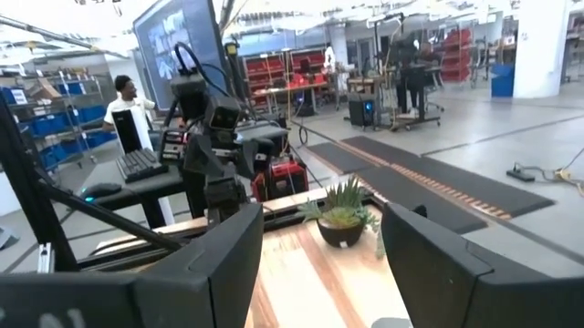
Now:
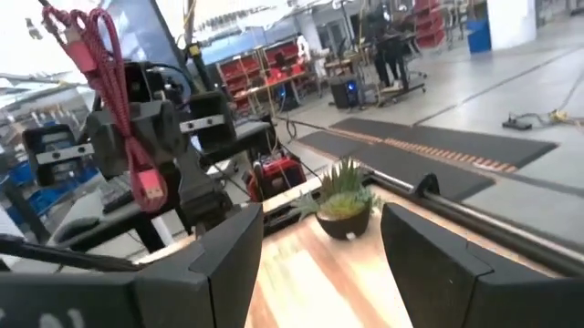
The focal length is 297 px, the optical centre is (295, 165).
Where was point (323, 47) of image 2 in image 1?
[349, 62]
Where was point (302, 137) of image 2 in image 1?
[312, 145]
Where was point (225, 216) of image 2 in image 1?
[239, 207]
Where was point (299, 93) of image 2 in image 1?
[317, 101]
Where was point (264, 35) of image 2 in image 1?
[294, 38]
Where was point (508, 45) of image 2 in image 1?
[530, 95]
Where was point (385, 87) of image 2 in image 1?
[401, 113]
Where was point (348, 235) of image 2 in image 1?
[341, 243]
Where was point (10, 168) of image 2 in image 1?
[29, 119]
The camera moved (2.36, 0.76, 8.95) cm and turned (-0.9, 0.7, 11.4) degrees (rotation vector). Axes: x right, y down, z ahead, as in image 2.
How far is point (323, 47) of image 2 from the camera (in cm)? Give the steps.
Match in image 1: (349, 62)
Lens distortion: small
Corrected for the turn = (349, 62) rotated by (0.9, -0.7, -11.4) degrees = (324, 49)
Disparity in y = 49 - 47 = 2 px, too small to triangulate
Depth: about 529.1 cm
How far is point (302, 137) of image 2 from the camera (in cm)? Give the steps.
Match in image 1: (312, 145)
Lens distortion: small
Corrected for the turn = (312, 145) rotated by (0.9, -0.7, -11.4) degrees = (304, 138)
Disparity in x = 304 - 302 = 2 px, too small to triangulate
Depth: about 454.6 cm
